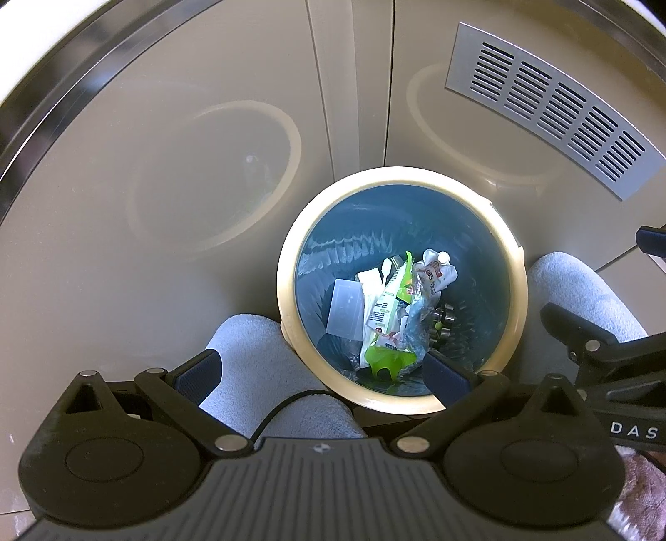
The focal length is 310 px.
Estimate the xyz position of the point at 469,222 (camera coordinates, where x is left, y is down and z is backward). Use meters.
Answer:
(-0.191, -0.072, -0.365)

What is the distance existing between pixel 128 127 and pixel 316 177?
0.856ft

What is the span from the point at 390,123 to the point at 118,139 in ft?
1.063

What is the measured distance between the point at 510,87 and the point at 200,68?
10.21 inches

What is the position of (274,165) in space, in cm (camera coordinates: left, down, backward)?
(4.7, -10.7, -28.0)

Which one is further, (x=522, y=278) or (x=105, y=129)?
(x=522, y=278)

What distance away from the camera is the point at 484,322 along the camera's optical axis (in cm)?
38.9

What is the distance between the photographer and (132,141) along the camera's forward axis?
0.449 ft

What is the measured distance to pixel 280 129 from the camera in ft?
0.836

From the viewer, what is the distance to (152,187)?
0.171m

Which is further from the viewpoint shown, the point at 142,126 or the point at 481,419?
the point at 142,126

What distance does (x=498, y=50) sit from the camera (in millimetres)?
179

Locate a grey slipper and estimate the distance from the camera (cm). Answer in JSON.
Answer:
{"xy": [267, 375], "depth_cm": 26.8}

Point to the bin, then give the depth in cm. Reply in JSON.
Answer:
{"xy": [287, 258], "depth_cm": 32.7}

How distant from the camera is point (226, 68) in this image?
16.0 centimetres

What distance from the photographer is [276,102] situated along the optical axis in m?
0.226

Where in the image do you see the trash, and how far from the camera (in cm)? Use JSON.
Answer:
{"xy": [396, 308], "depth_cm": 47.6}

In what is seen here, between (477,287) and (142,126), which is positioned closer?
(142,126)

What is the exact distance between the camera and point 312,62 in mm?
228

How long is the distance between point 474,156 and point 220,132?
28.6 cm
